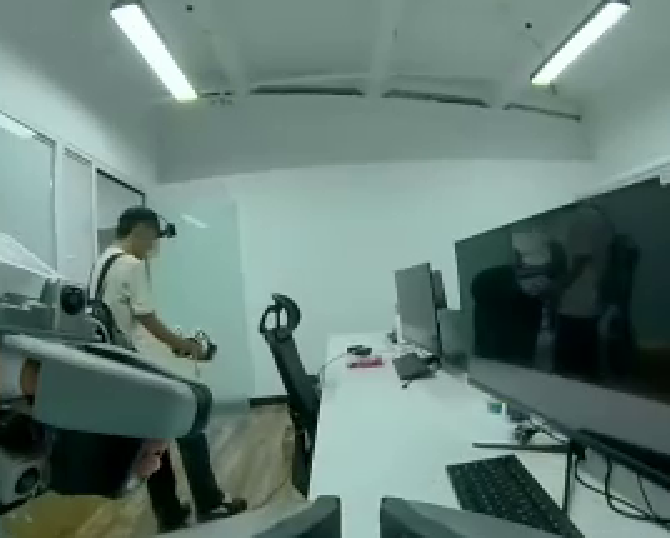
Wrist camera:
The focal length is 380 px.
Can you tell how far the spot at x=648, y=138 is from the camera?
10.5 ft
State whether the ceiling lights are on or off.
They are on.
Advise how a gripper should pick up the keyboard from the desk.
Grip it gently by its edges and keep it level, without pressing on the keys.
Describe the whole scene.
This is a white-walled office with a long white desk holding monitors, a keyboard and some small items. A person wearing a head-mounted device stands on the left holding a handheld device, and parts of a robot are visible in the left foreground. An office chair sits beside the desk.
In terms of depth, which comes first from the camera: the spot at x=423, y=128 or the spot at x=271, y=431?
the spot at x=271, y=431
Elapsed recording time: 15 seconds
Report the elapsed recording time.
15 seconds
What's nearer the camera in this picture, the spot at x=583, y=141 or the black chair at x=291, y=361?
the black chair at x=291, y=361
